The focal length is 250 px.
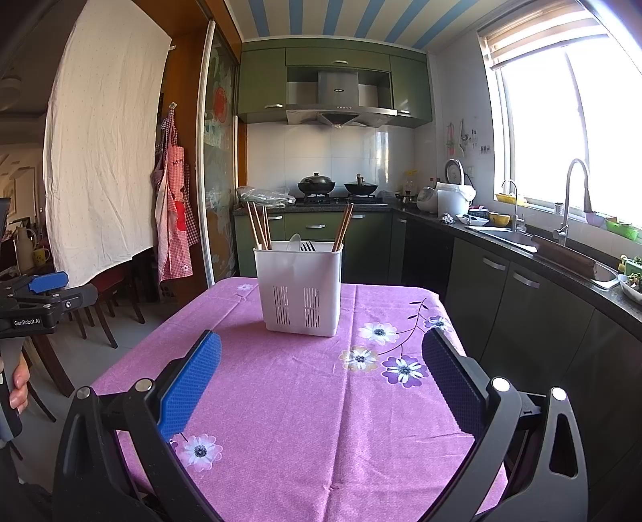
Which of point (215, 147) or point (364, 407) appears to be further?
point (215, 147)

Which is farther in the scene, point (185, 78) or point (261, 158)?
point (261, 158)

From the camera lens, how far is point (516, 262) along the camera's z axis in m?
0.660

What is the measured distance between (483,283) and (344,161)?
1845 millimetres

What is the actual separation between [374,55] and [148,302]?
3133 millimetres

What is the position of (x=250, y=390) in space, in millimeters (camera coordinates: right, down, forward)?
(-93, 173, 301)

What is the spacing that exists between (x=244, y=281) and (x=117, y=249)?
75.0cm

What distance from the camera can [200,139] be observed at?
3.709ft

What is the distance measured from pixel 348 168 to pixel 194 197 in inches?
61.44

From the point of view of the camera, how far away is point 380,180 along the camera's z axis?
2362 mm

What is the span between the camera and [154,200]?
3.926ft

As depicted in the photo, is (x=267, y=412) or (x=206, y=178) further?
(x=206, y=178)

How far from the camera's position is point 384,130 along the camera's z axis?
221.4 centimetres

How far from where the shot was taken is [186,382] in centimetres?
7.5

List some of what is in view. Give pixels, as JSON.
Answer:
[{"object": "pale spoon", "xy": [294, 241]}]

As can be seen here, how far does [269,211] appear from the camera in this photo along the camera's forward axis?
185.3cm

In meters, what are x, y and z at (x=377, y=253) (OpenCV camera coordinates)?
(0.488, -0.092, 2.024)

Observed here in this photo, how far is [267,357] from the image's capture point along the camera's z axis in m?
0.374
